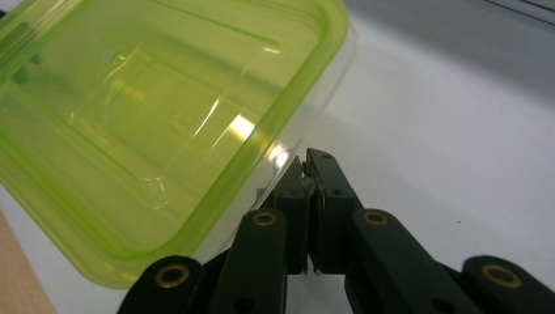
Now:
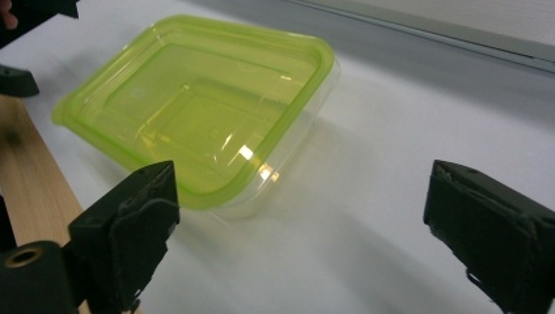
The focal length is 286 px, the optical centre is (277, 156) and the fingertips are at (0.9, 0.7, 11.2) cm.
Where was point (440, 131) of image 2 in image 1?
[481, 134]
